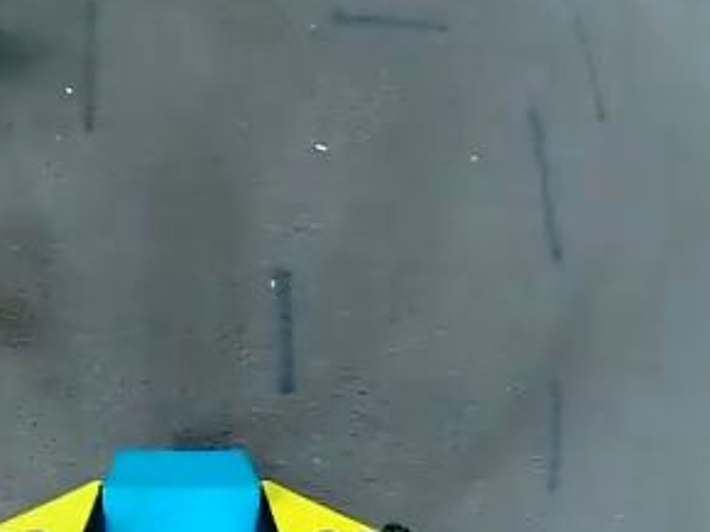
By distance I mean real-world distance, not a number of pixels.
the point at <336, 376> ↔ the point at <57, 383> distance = 7.1 cm.
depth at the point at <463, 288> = 13.9 cm.
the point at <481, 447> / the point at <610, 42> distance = 14.8 cm.
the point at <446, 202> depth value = 14.0 cm.
